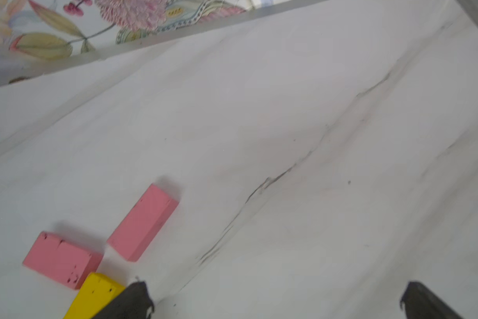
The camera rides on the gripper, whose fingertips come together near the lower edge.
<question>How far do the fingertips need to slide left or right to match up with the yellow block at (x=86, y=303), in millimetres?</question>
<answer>left by 155mm</answer>
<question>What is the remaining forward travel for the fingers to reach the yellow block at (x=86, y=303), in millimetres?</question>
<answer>about 77mm</answer>
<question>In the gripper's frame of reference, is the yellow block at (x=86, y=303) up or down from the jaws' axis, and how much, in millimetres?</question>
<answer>down by 114mm</answer>
